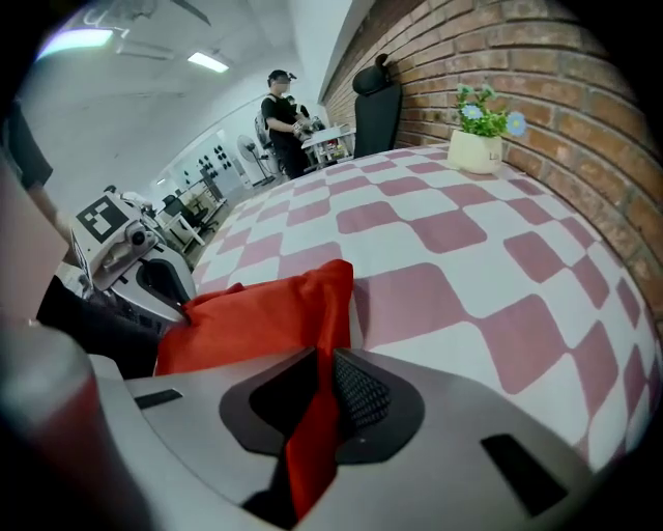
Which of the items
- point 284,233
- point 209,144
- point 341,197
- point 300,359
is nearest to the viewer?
point 300,359

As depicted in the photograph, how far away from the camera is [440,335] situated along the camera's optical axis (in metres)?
0.096

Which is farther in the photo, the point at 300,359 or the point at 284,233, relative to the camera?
the point at 284,233

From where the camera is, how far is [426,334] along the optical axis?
100 millimetres

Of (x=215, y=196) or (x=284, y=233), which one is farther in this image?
(x=215, y=196)

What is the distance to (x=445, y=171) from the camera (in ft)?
0.804

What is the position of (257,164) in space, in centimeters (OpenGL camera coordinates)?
(-177.0, 273.4, -336.6)

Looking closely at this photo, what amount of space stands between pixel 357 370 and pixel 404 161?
1.471 feet

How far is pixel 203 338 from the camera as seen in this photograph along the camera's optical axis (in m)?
0.129

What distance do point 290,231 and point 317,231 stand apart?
1.90 inches

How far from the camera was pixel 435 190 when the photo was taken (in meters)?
0.210

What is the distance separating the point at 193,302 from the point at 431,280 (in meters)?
0.250

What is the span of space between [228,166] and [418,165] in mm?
5231

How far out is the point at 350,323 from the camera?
124 millimetres

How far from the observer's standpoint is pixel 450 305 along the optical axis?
10.6cm

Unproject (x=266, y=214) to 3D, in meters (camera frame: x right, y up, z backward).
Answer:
(-0.129, 0.123, -0.315)

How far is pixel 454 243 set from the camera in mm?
141
